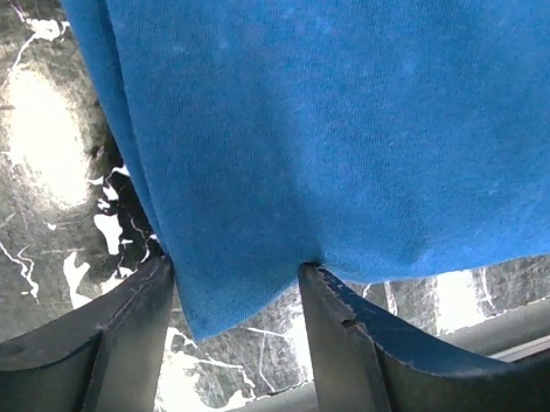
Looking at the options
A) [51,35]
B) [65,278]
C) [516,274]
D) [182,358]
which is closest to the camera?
[51,35]

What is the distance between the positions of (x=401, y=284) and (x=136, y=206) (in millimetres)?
101

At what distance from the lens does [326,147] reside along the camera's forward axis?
0.452 feet

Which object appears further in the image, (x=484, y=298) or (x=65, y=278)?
(x=484, y=298)

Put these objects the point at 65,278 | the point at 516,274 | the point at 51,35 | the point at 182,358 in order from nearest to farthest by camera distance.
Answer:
1. the point at 51,35
2. the point at 65,278
3. the point at 182,358
4. the point at 516,274

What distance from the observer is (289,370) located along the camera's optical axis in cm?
17.7

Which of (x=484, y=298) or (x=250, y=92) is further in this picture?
(x=484, y=298)

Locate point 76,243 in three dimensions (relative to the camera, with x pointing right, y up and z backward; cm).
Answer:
(-6.3, -1.2, -13.9)

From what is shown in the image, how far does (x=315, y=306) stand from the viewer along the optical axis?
12.6 centimetres

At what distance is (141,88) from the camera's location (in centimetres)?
12.1

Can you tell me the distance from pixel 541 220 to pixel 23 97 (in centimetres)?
16.8

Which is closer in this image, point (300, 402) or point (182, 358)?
point (182, 358)

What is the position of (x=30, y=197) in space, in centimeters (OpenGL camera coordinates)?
(-7.3, 0.2, -13.1)

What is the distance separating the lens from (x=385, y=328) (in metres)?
0.092

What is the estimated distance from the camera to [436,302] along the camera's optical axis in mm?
181

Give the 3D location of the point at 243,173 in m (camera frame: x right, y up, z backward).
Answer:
(-0.010, 0.010, -0.136)

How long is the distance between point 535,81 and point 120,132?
0.411 feet

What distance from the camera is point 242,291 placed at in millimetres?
152

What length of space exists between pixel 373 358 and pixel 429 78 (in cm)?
9.2

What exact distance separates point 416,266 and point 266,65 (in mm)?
83

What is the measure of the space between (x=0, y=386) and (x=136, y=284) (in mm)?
71

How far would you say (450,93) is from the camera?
139 millimetres

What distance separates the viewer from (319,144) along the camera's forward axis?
5.40 inches
